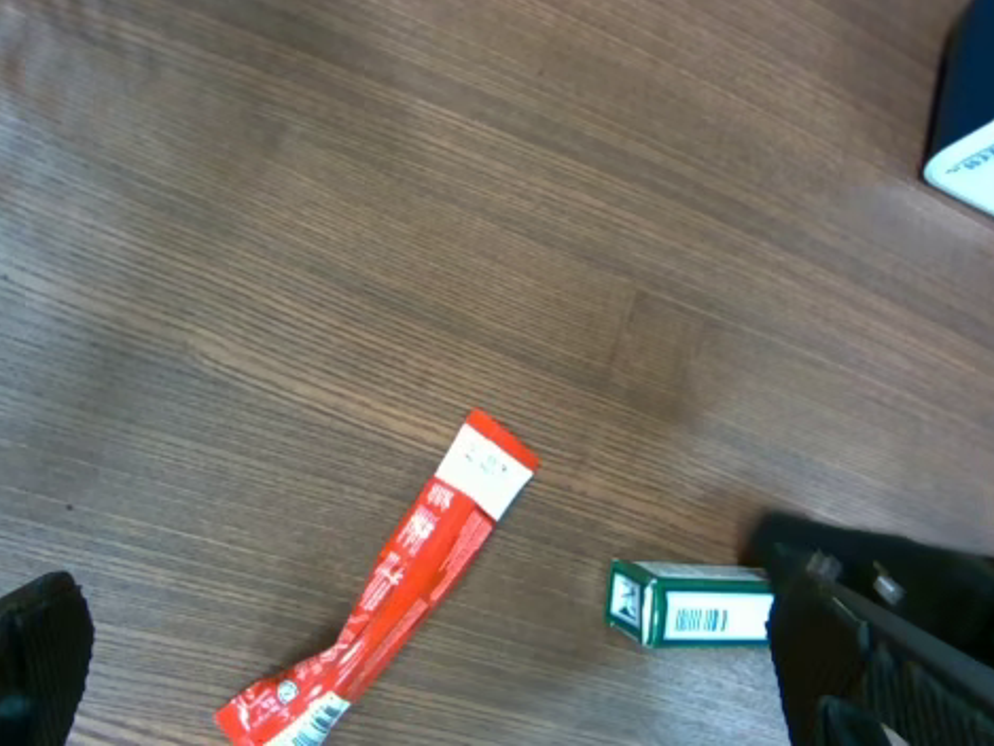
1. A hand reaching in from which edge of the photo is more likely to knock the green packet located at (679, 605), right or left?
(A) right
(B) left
A
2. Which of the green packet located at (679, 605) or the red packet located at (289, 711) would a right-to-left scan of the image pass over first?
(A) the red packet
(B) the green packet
B
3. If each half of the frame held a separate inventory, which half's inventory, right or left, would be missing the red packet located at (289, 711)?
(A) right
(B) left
A
